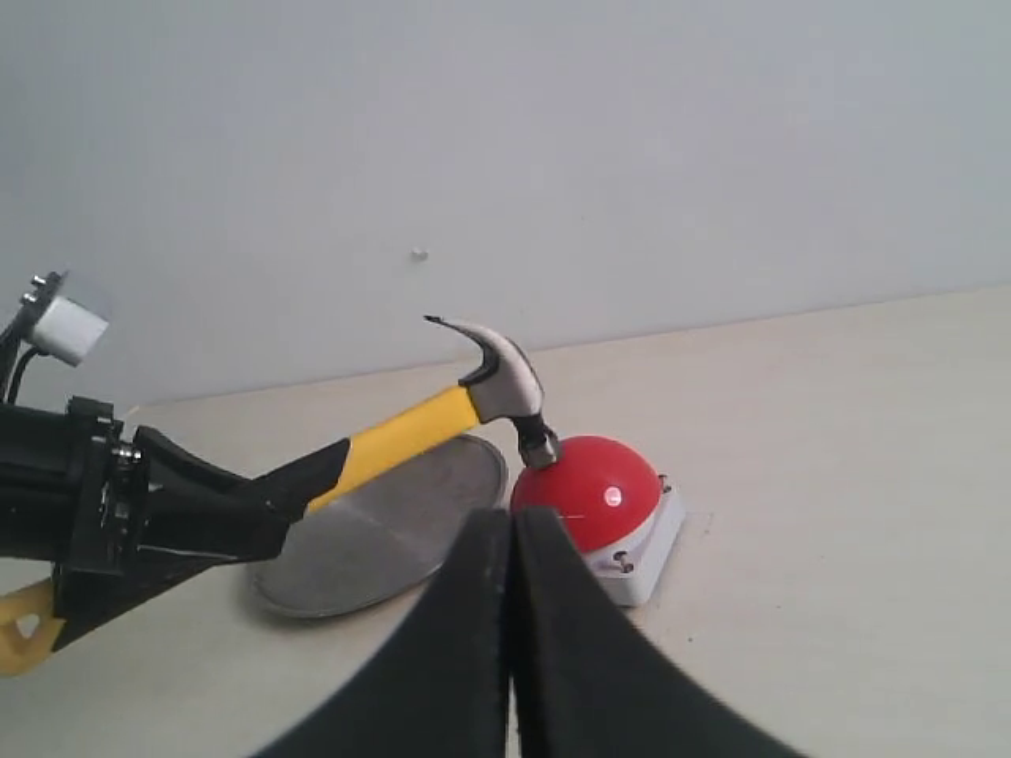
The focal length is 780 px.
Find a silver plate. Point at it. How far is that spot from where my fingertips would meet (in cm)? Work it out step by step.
Where the fingertips would meet: at (513, 566), depth ≈ 12.0 cm
Silver plate: at (387, 529), depth ≈ 58.3 cm
Ahead = object depth − fingertip depth = 58.3 − 12.0 = 46.3 cm
Right of the fingertips ≈ -8.8 cm
Down from the fingertips ≈ 10.2 cm
Distance = √(ahead² + right² + down²) = √(46.3² + (-8.8)² + 10.2²) = 48.2 cm
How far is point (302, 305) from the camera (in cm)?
90.5
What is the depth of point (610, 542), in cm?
42.3
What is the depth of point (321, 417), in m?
0.838
